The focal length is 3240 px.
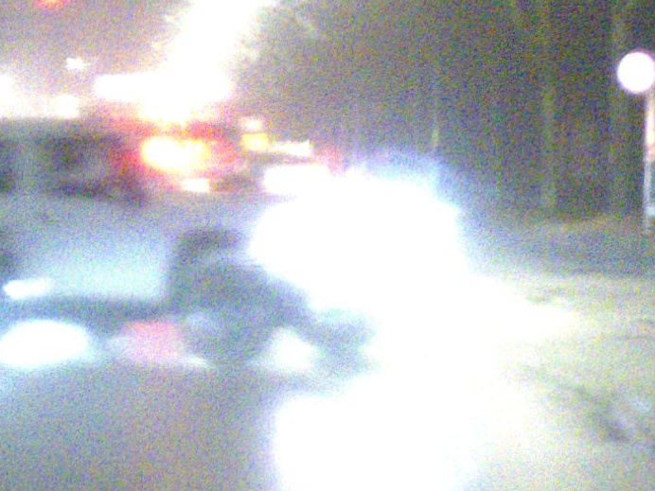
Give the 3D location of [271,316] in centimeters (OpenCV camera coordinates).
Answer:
(-39, 49, 2259)

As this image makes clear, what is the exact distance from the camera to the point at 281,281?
73.4 ft

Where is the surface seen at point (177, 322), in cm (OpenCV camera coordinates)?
(-103, 53, 2237)

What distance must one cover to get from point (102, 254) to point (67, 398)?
3306mm

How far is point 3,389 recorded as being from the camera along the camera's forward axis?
20082 mm

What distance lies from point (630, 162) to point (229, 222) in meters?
31.4

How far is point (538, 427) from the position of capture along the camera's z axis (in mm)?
18012

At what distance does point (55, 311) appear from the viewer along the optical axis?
2331 centimetres

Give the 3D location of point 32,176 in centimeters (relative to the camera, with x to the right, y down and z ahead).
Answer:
(-212, -49, 2331)

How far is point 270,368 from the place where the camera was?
2207cm

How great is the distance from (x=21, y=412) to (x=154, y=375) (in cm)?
229

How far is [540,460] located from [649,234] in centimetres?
3724

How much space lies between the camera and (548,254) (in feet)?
175

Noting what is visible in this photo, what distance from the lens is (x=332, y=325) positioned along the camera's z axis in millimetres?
22461

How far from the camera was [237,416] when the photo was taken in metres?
18.6

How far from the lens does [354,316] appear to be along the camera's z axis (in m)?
22.7

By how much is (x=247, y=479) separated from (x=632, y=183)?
38395 millimetres

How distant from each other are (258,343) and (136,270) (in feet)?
3.40
